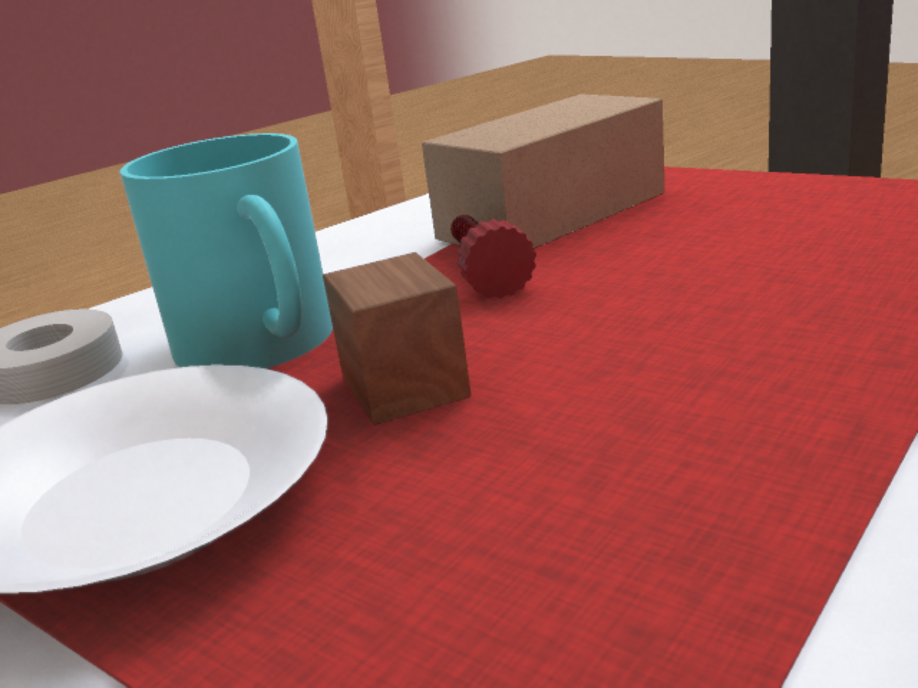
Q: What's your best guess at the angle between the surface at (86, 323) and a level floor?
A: around 0°
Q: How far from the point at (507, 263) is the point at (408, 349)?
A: around 12.3 cm
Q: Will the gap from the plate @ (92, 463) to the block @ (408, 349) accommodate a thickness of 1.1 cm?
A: yes
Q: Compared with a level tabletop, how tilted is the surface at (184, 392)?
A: around 31°
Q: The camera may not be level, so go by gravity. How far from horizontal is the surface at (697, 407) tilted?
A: around 0°
